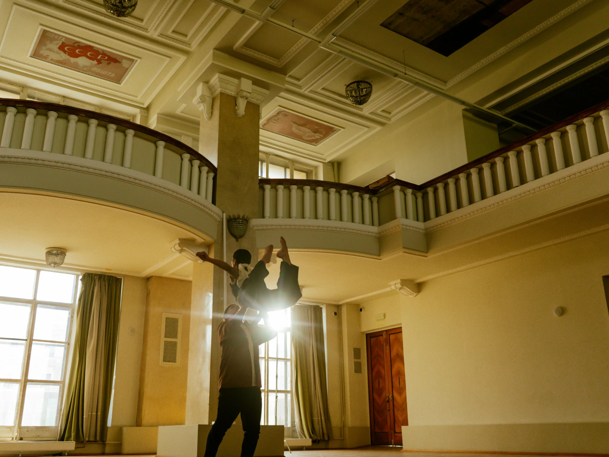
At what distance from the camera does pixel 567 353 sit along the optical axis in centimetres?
863

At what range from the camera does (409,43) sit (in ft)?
33.0

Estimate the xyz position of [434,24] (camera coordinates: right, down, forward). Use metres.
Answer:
(2.23, -3.51, 9.59)

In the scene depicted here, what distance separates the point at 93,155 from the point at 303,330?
23.0ft

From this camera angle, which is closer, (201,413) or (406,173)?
(201,413)

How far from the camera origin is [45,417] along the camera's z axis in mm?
9883

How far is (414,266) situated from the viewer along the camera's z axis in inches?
402

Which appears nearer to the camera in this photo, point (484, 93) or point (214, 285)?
point (214, 285)

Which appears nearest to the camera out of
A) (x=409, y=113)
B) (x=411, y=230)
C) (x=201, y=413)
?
(x=201, y=413)

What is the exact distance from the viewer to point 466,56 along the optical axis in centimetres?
1048

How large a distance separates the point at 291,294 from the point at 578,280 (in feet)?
22.5

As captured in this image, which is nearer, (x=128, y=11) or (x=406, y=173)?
(x=128, y=11)

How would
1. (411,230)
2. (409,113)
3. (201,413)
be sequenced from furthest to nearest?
1. (409,113)
2. (411,230)
3. (201,413)

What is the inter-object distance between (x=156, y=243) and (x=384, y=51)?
5389 mm

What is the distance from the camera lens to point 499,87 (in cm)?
1070

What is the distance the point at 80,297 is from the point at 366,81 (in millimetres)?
6831

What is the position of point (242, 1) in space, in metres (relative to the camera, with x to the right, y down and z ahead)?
(-0.98, -3.58, 8.77)

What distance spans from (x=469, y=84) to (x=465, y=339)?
5040mm

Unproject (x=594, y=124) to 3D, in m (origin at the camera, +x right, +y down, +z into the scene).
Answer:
(3.93, -1.40, 7.58)

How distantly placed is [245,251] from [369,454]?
7.11 m

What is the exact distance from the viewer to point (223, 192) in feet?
29.2

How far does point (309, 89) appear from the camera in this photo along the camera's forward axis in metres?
11.2

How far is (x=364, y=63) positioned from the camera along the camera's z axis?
9.69 metres
